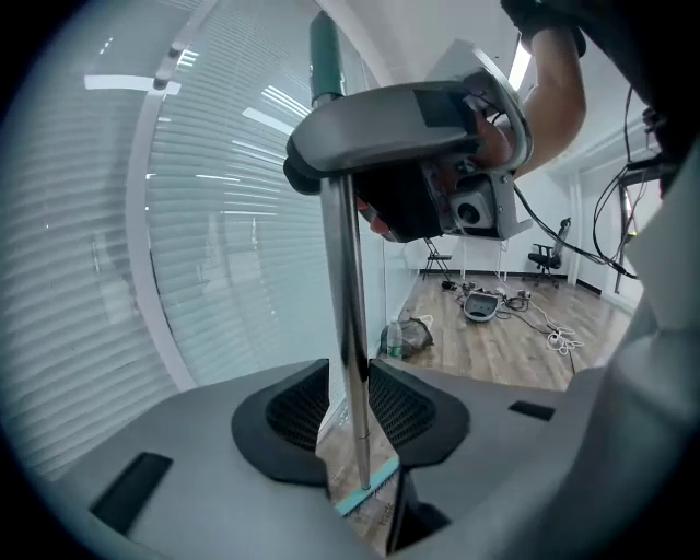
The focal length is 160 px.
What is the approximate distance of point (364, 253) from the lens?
85.6cm

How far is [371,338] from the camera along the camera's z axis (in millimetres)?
1006

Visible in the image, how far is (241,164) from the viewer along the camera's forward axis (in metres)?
0.278

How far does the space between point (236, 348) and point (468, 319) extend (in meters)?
1.690

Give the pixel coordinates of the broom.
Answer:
(348,317)

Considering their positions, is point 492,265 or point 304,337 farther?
point 492,265

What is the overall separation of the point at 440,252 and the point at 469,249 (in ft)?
1.890

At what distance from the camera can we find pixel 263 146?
1.031 feet

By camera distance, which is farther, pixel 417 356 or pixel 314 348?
pixel 417 356

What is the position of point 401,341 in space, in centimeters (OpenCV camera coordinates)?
(29.0, 35.6, 89.7)

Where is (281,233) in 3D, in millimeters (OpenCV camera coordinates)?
(-182, -122, 402)

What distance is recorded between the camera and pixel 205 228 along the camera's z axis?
0.238 meters

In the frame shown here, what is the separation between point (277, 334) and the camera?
1.314ft

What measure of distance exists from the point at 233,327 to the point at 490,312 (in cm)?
191.4

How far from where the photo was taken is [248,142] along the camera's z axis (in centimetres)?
28.0

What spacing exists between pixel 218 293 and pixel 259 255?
12.6cm

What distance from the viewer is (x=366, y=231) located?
87.5 centimetres
